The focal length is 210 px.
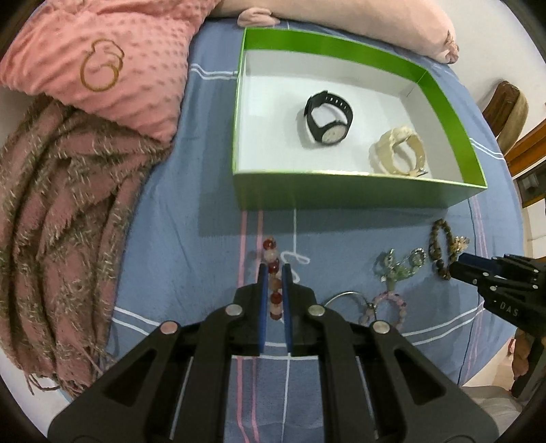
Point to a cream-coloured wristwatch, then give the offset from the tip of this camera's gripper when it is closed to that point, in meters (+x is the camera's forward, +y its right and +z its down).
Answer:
[401, 152], offset (0.095, 0.167, -0.119)

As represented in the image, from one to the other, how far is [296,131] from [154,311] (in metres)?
0.232

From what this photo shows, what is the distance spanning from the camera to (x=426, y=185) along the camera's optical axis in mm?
140

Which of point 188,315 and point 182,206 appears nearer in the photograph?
point 188,315

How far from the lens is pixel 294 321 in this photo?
0.077 meters

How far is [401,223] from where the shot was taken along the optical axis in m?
0.200

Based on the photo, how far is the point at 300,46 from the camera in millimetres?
198

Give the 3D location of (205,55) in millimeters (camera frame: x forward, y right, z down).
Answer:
(243, -105, -254)

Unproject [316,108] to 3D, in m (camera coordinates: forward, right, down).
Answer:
(0.229, 0.053, -0.134)

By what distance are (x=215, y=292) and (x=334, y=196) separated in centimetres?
12.8

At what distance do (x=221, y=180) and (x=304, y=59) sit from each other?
19.8 centimetres

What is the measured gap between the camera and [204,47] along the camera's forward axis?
248mm

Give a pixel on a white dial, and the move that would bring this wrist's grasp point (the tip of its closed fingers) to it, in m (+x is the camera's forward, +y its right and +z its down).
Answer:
(333,134), offset (0.069, 0.063, -0.120)

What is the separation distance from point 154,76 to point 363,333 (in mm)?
250

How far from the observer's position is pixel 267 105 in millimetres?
223

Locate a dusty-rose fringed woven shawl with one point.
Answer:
[65,222]

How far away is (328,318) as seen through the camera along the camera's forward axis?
0.239 ft

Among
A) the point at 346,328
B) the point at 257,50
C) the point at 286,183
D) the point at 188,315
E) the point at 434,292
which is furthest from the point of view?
the point at 257,50

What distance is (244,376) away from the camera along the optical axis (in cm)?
14.8

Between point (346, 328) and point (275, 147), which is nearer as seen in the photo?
point (346, 328)
